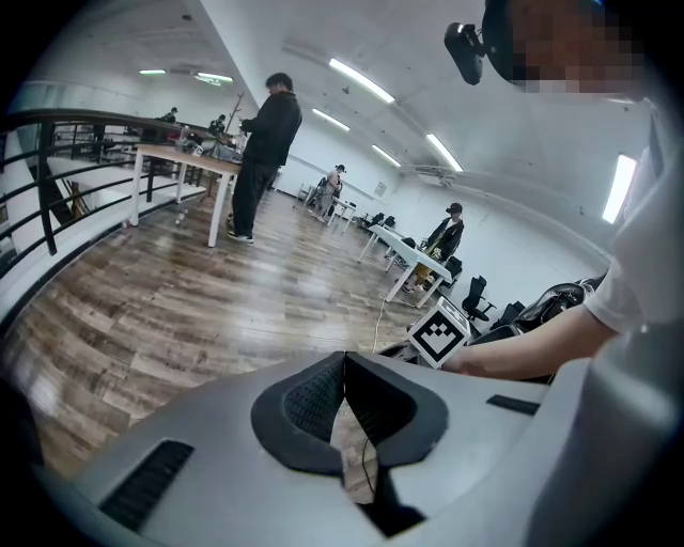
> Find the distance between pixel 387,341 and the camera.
142.0 centimeters.
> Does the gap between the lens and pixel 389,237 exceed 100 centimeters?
Yes.
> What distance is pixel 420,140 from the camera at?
358.2 centimeters.
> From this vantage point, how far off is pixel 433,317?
20.0 centimeters.
